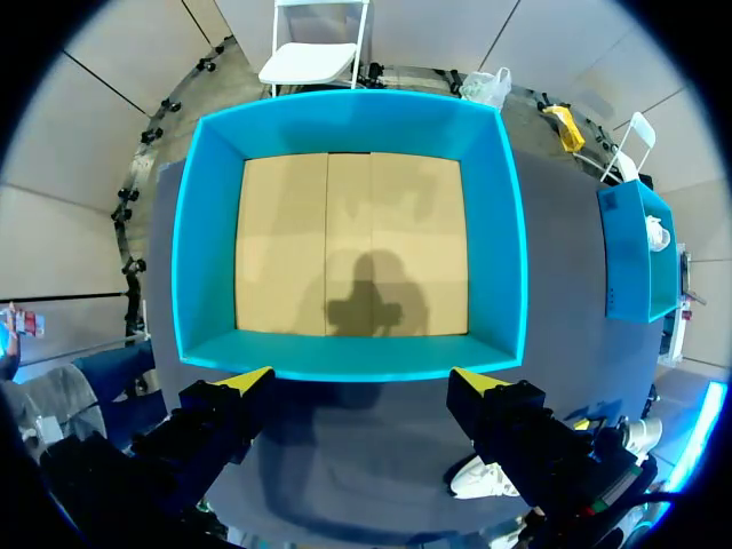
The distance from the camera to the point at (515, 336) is 21.4 cm.
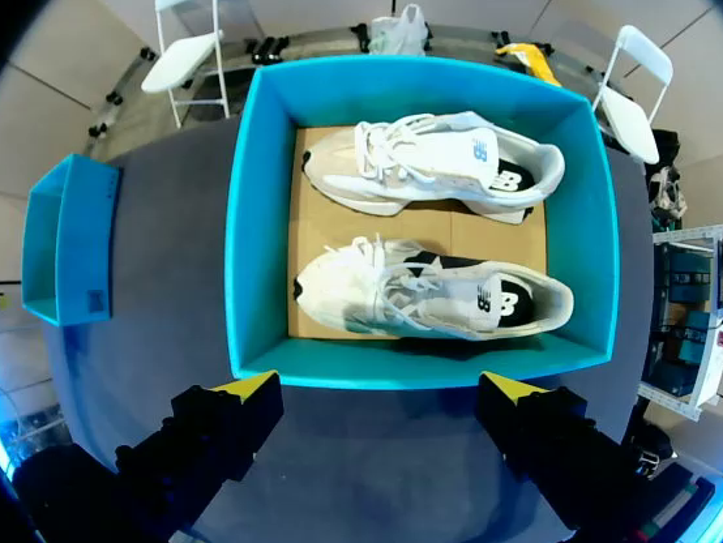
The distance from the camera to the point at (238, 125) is 35.7 cm.
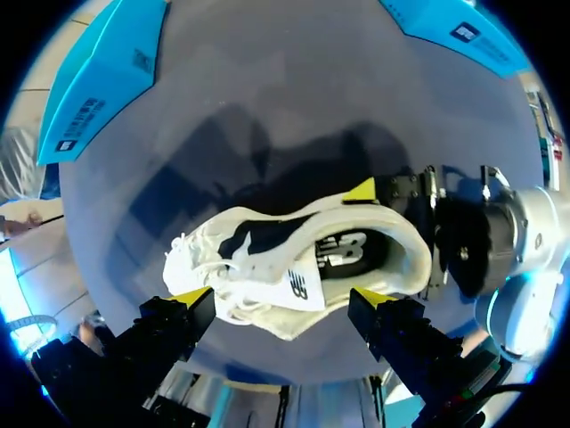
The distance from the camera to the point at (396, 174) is 19.3 cm.
